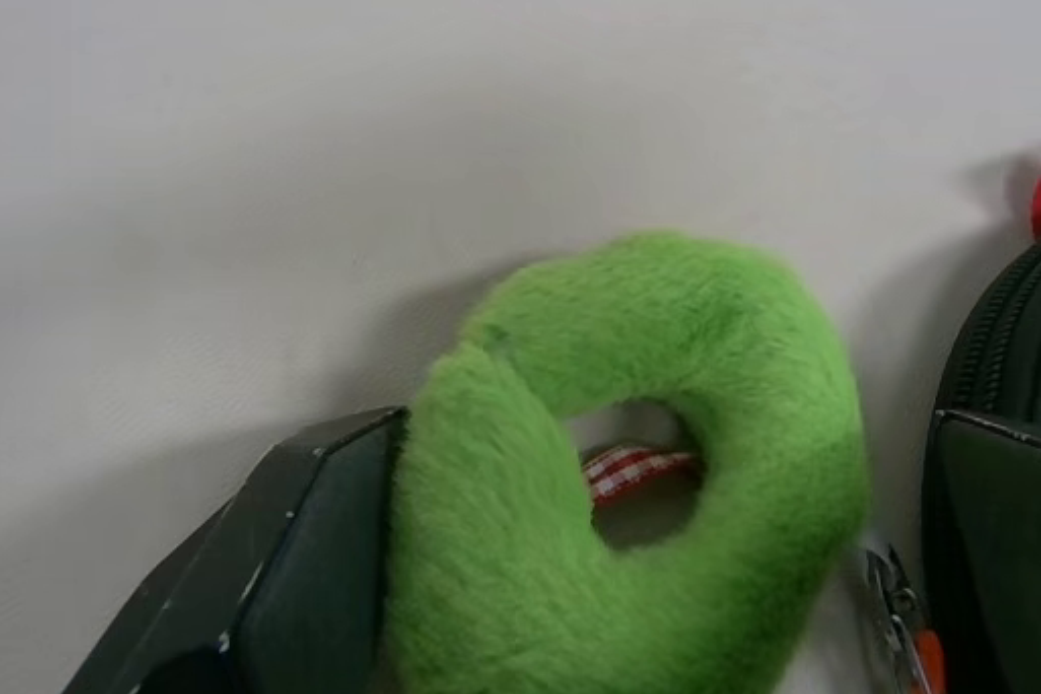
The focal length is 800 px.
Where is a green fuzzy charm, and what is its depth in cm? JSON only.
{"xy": [536, 638], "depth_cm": 8.2}
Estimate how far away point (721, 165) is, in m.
0.14
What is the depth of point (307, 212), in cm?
11.5
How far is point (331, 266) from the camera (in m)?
0.11
